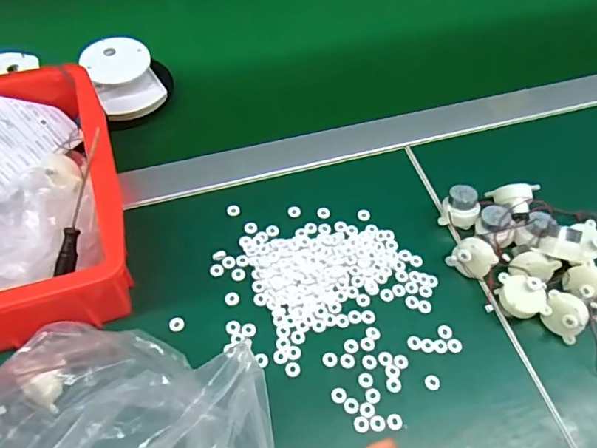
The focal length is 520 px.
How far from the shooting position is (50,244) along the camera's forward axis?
367 millimetres

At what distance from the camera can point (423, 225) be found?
46.2cm

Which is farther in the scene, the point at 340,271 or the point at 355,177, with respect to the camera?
the point at 355,177

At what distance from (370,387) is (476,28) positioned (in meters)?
1.050

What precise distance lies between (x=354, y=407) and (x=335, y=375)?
0.026 metres

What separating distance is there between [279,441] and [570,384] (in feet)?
0.732

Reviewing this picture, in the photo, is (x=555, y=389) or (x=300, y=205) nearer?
(x=555, y=389)

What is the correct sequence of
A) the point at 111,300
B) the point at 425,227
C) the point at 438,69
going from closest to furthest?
the point at 111,300 → the point at 425,227 → the point at 438,69

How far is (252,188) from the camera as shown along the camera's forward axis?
468 millimetres

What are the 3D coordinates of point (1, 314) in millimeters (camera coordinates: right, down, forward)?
(-199, 61, 348)

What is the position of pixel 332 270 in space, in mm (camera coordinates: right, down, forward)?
(27, 38, 422)

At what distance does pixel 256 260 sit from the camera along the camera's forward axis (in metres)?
0.428

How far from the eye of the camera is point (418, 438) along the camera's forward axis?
364 millimetres

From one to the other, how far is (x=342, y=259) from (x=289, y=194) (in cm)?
8.1

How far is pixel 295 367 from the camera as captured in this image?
0.386 m

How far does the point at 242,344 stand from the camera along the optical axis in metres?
0.392

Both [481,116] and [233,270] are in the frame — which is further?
[481,116]

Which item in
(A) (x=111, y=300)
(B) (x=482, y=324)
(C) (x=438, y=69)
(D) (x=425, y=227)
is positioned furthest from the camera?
(C) (x=438, y=69)

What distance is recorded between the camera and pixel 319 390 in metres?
0.379

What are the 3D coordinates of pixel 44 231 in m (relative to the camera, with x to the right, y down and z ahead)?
(-0.180, 0.005, 0.367)

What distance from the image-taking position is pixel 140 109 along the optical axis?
1.635 ft

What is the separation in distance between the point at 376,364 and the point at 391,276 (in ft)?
0.249

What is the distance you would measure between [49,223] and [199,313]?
5.00 inches
